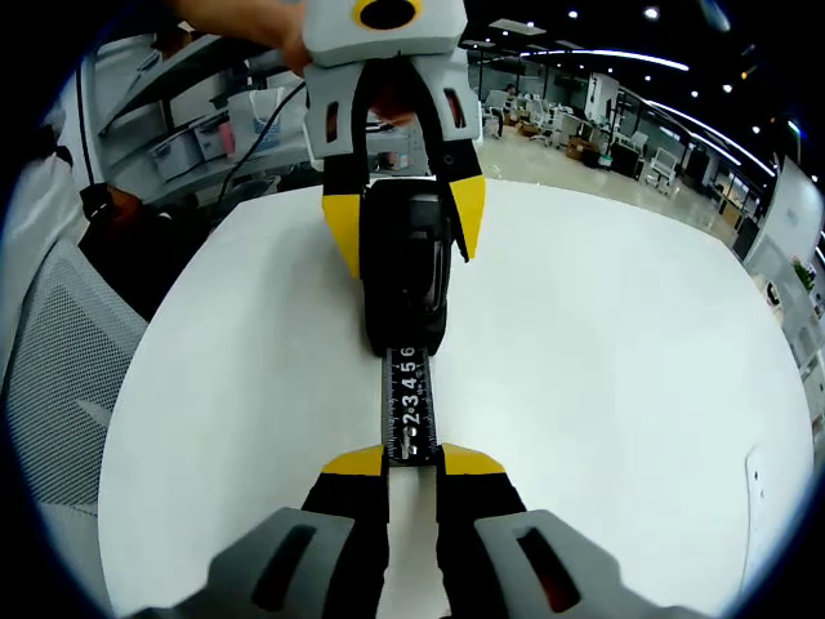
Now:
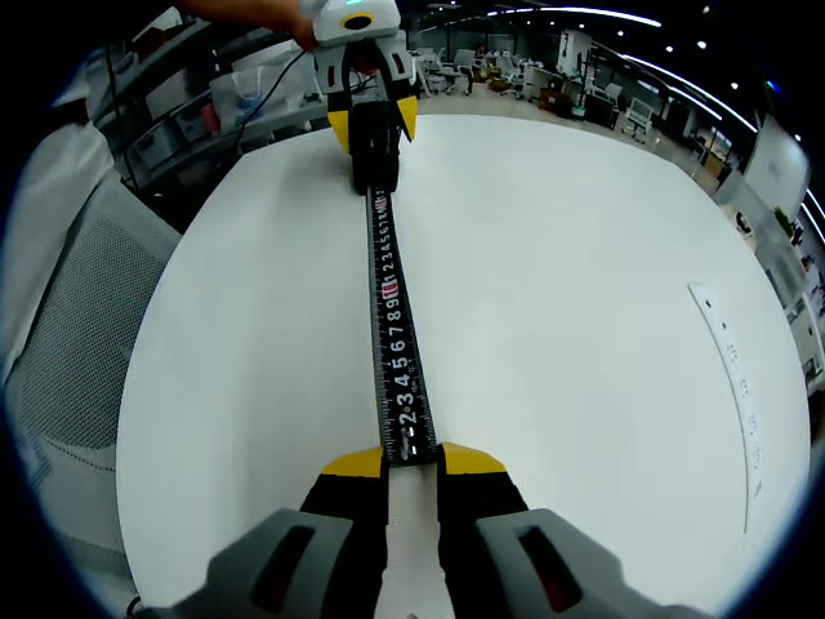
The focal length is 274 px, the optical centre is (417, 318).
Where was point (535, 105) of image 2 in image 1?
[563, 152]
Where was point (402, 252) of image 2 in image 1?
hidden
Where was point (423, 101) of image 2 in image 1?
hidden
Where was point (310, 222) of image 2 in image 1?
[293, 390]
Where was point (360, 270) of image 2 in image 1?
hidden
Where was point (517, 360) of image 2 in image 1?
out of view
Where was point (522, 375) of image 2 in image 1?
out of view
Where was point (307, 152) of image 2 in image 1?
[309, 222]
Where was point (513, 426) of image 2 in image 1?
out of view
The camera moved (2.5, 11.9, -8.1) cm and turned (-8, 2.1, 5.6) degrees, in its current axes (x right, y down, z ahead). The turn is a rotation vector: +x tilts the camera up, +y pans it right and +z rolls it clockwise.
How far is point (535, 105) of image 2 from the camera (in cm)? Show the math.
Same point in image 1: (563, 152)
Lens distortion: too large to triangulate
Depth by eye ≈ 305.2 cm
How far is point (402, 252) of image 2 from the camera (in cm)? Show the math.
Same point in image 1: hidden, so can't triangulate
Depth by eye ≈ 20.3 cm
